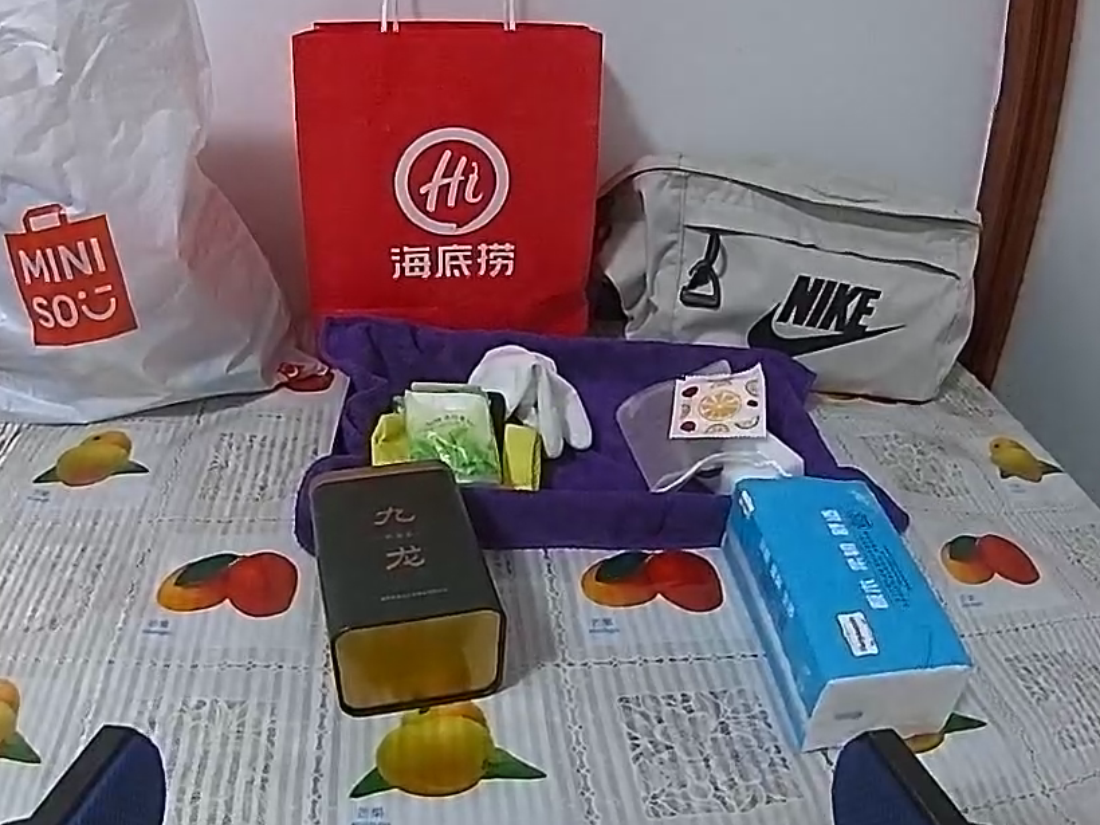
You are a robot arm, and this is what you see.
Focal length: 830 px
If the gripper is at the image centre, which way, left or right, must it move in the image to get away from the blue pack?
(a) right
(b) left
b
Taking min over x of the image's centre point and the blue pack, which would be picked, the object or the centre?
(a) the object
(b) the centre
b
